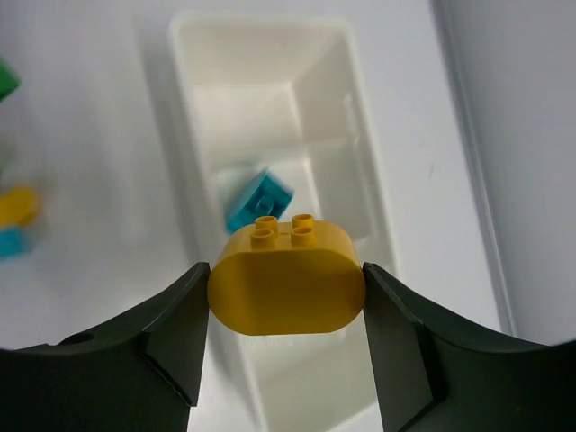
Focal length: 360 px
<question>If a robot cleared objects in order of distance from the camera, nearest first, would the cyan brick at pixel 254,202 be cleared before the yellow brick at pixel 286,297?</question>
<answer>no</answer>
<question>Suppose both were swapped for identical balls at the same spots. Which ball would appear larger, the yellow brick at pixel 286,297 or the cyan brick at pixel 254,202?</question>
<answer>the yellow brick</answer>
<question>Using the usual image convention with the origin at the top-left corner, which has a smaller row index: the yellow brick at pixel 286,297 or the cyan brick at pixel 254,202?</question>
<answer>the cyan brick</answer>
